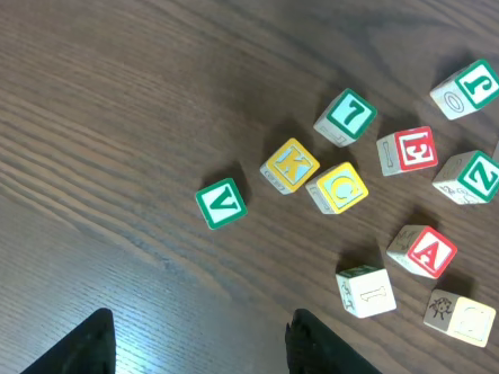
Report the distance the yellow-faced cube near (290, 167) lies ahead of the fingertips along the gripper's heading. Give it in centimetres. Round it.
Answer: Roughly 18 centimetres.
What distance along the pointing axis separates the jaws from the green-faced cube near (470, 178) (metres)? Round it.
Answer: Close to 0.18 metres.
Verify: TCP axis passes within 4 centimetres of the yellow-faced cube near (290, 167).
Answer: Nope
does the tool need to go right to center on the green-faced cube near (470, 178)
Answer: Yep
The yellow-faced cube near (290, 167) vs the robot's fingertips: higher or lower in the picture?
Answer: The yellow-faced cube near (290, 167) is higher in the picture.
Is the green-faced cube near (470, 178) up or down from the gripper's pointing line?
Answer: It's down.
